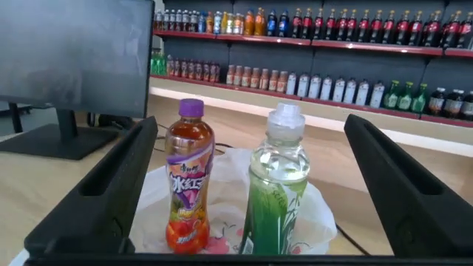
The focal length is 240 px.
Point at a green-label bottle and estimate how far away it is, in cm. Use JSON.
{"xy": [419, 100], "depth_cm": 156.9}
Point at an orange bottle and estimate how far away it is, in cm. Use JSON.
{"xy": [189, 135], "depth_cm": 28.8}
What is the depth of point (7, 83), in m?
0.628
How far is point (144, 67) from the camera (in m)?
0.569
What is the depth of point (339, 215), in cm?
45.8
